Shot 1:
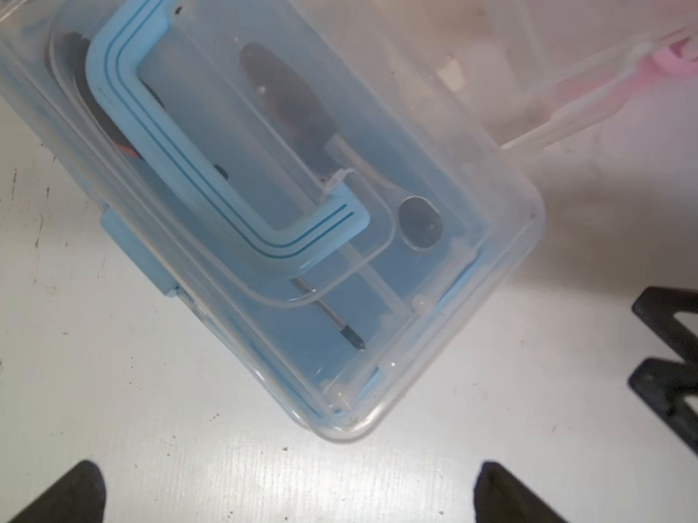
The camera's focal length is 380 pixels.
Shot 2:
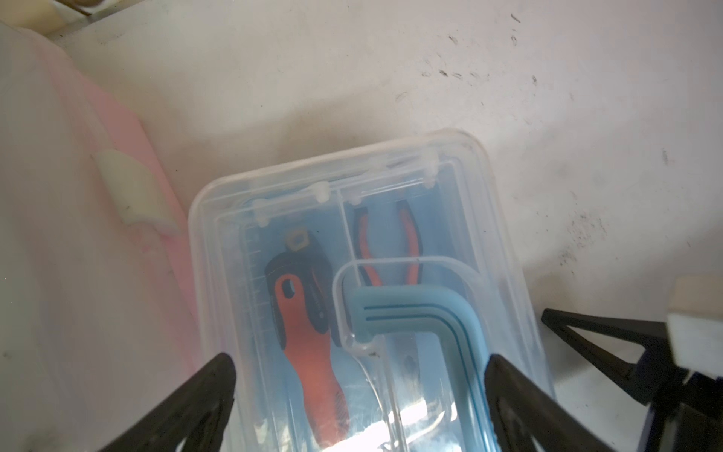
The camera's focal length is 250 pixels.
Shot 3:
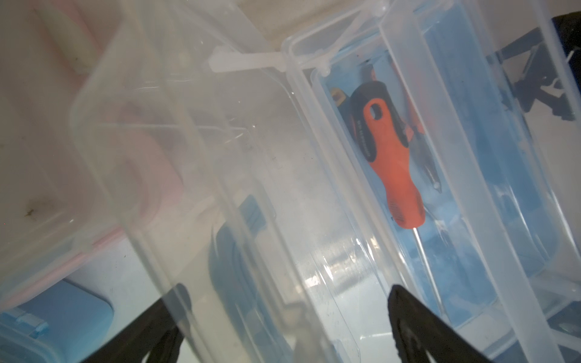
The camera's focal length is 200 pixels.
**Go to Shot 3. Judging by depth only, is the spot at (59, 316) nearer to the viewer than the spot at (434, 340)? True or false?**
False

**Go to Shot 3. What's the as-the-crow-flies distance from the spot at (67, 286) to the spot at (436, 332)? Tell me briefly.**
About 0.34 metres apart.

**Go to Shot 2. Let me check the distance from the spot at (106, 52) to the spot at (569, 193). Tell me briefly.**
Best guess: 0.48 metres.

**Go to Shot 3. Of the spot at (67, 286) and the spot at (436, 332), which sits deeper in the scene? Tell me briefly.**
The spot at (67, 286) is farther.

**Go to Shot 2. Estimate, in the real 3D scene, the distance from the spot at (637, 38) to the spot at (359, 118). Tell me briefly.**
0.31 metres

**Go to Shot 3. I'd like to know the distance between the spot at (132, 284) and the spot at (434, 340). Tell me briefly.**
Best guess: 0.29 metres.

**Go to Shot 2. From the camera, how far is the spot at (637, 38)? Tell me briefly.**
About 0.27 metres.

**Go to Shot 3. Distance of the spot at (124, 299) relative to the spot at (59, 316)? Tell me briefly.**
0.05 metres or so.

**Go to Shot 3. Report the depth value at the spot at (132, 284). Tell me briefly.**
About 0.23 metres.

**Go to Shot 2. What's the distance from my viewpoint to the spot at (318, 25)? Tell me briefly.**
0.26 metres from the camera.

